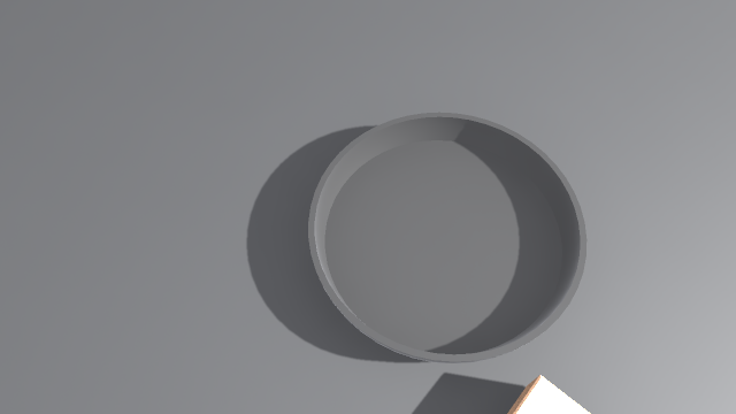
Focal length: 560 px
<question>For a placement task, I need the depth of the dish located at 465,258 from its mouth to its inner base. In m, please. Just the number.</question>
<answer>0.015</answer>
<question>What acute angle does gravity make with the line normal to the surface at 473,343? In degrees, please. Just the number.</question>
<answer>0</answer>
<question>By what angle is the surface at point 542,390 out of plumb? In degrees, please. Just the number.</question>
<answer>90</answer>
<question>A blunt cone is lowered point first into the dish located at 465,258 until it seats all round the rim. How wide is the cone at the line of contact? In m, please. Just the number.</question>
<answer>0.115</answer>
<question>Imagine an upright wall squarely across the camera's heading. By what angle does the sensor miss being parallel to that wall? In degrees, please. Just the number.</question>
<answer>61</answer>
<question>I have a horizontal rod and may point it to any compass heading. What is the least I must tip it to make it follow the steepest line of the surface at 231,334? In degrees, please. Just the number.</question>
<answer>0</answer>
